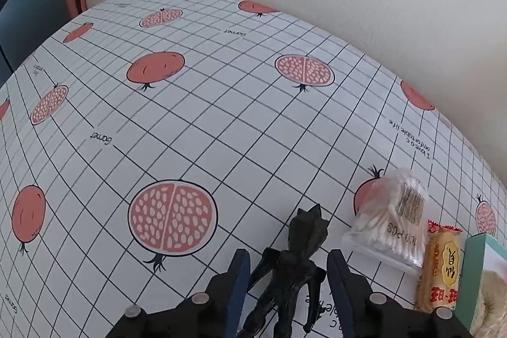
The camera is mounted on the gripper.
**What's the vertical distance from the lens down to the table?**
~16.6 centimetres

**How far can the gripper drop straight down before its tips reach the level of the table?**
~3.4 centimetres

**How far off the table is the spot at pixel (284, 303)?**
~2.7 centimetres

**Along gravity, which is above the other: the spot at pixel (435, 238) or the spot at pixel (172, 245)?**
The spot at pixel (435, 238)

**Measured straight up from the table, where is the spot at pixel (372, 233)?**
~3.0 centimetres

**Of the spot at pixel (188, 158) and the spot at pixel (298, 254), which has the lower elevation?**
The spot at pixel (188, 158)

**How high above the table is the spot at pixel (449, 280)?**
~2.5 centimetres

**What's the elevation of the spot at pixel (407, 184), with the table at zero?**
~3.8 centimetres

